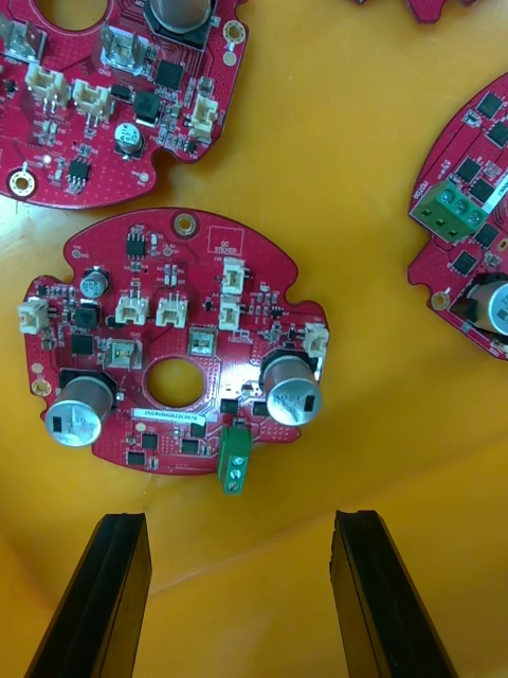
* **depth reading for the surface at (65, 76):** 10.7 centimetres
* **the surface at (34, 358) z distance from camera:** 12.7 centimetres
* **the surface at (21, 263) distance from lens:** 12.7 centimetres
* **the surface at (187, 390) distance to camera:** 13.8 centimetres
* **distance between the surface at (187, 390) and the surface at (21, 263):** 6.5 centimetres
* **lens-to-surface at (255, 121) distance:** 12.2 centimetres
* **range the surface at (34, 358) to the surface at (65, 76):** 7.9 centimetres
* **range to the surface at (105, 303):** 12.1 centimetres
